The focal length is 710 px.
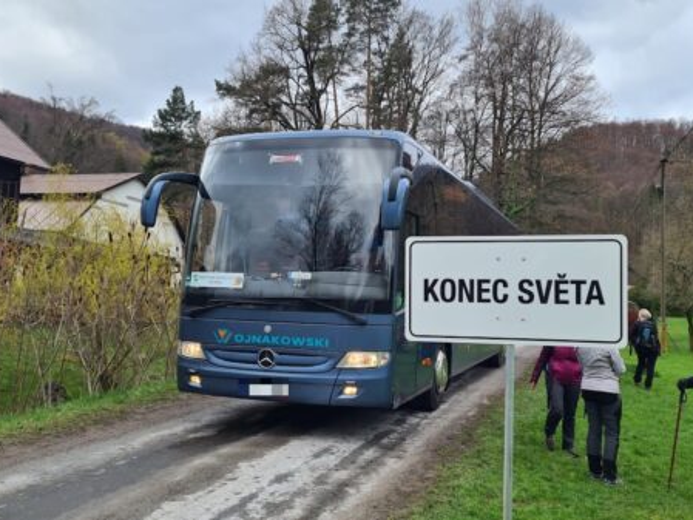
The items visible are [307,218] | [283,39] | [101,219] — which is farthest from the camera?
[283,39]

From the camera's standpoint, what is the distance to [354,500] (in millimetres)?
5590

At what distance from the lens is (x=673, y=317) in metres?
58.2

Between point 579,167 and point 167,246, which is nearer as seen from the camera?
point 167,246

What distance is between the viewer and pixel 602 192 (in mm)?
35614

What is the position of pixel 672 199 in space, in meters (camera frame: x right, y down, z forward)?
(16.58, -3.07, 35.22)

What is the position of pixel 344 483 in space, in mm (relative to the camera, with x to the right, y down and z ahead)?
(-11, 1912, 6047)

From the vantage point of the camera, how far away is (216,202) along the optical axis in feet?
26.0

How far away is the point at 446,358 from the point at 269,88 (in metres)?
26.5

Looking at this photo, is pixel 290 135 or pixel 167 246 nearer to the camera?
pixel 290 135

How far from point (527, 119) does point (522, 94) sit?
1.46 m

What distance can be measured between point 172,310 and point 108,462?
6.16m

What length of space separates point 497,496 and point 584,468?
1.78 metres

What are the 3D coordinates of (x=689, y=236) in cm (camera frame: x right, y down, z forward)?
(1656, -112, 3341)

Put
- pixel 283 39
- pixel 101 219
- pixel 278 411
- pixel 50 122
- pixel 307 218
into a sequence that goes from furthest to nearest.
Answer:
pixel 50 122
pixel 283 39
pixel 101 219
pixel 278 411
pixel 307 218

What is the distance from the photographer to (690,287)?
3371 cm

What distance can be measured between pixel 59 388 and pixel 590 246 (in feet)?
33.5

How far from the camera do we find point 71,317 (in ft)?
35.8

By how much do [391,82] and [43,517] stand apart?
3263 cm

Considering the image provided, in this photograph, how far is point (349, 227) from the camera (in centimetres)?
747

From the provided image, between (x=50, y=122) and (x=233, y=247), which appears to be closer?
(x=233, y=247)

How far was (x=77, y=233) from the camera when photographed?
12.1 meters

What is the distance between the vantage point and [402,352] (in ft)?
25.1
